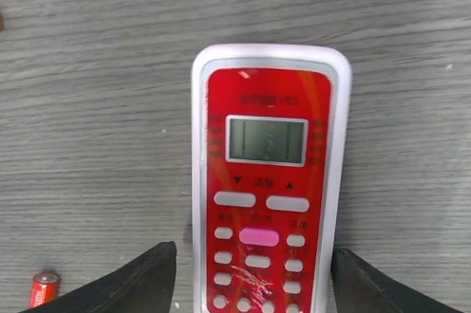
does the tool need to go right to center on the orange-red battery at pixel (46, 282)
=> No.
